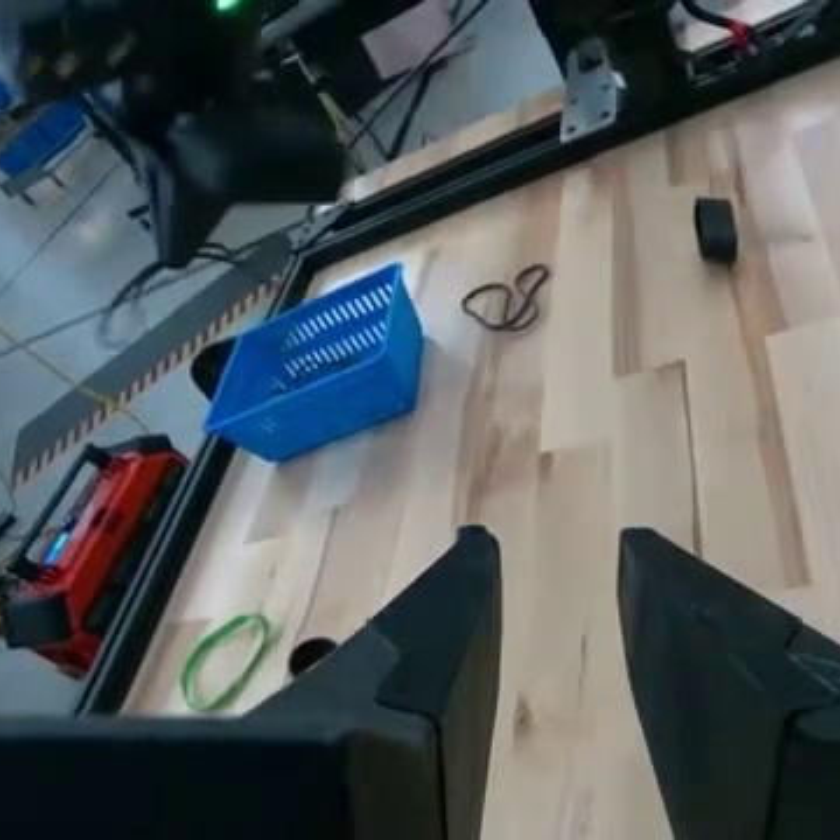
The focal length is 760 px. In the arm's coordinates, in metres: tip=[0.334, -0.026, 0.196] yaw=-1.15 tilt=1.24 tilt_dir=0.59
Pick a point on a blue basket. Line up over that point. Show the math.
Blue basket: at (281, 409)
Spot straight below the gripper: below the picture
Gap right in the picture ≈ -0.240 m
Gap up in the picture ≈ 0.316 m
Picture right, in the arm's axes = (cos(yaw), sin(yaw)) = (cos(-1.15), sin(-1.15)) = (0.408, -0.913)
Picture up, in the arm's axes = (-sin(yaw), cos(yaw)) = (0.913, 0.408)
Move = gap right × picture right + gap up × picture up = -0.240 × (0.408, -0.913) + 0.316 × (0.913, 0.408) = (0.191, 0.348) m
Goal = tip + move = (0.334, -0.026) + (0.191, 0.348) = (0.525, 0.322) m
Length of the move = √(0.191² + 0.348²) = 0.397 m
Already lined up (within 0.02 m)? 0.397 ≥ 0.02, so no
